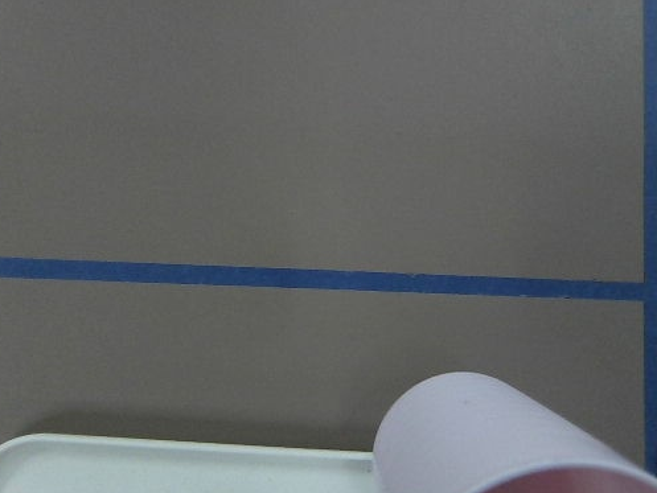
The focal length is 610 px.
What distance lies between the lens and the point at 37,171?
0.312m

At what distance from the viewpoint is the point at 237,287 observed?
12.43 inches

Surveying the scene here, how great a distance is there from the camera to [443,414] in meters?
0.208

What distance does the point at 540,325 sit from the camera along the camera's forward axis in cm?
32.5

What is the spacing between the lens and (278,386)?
0.314 meters

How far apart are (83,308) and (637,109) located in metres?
0.314

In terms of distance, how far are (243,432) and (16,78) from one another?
0.701 feet

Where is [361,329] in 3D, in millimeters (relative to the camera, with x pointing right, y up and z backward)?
(17, -43, -319)

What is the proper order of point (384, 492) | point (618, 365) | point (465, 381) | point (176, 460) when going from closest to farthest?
point (384, 492)
point (465, 381)
point (176, 460)
point (618, 365)

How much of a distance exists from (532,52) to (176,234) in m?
0.215

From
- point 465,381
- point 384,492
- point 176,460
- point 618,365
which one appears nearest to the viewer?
point 384,492

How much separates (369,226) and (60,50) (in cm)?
18.3

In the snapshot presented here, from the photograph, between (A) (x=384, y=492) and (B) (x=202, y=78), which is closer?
(A) (x=384, y=492)

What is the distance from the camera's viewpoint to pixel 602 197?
0.332m

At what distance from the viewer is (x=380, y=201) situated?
12.73 inches

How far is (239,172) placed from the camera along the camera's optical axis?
31.9 centimetres

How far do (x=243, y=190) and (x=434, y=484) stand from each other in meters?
0.188

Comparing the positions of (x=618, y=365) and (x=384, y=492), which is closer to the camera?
(x=384, y=492)

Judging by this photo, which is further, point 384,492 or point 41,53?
point 41,53

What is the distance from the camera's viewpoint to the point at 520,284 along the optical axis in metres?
0.326

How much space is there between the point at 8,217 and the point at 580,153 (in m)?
0.301

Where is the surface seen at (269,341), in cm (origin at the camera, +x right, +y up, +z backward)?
(-3.0, -4.9, -31.5)

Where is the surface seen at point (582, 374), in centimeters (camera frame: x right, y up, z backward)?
(13.5, -6.8, -32.5)
